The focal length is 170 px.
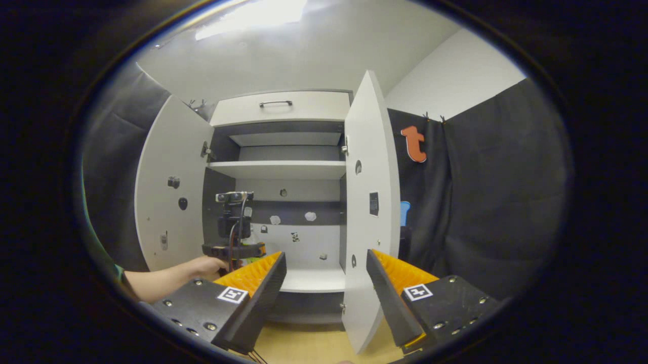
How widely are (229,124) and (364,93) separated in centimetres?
45.3

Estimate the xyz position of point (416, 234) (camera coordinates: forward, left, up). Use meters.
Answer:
(0.874, -0.586, -0.354)

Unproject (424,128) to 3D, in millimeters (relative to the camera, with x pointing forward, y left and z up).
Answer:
(969, -741, 483)

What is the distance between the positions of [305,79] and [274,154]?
1.822 metres

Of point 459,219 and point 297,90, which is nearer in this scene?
point 297,90

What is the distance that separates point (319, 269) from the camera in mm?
651

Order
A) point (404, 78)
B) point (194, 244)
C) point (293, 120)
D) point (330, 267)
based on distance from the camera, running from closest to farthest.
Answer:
1. point (194, 244)
2. point (293, 120)
3. point (330, 267)
4. point (404, 78)

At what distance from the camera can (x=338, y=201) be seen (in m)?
0.776

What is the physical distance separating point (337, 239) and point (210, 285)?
2.413ft

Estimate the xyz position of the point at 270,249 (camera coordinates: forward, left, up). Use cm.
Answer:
(71.4, 26.8, -35.6)

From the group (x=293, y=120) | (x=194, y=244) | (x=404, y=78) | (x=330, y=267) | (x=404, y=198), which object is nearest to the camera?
(x=194, y=244)

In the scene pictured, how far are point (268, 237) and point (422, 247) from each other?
3.150 feet

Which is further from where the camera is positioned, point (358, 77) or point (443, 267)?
point (358, 77)

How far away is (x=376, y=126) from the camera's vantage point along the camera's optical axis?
247 mm

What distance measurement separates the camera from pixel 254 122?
18.89 inches

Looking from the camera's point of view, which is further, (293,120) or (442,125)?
(442,125)

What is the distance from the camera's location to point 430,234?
874 mm

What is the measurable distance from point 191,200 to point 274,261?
0.417 meters

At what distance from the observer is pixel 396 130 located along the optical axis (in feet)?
3.069

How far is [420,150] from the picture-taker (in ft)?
3.072

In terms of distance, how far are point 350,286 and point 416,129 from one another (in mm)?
1132

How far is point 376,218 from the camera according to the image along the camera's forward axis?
0.253 metres

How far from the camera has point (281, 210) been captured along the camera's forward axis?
2.451ft
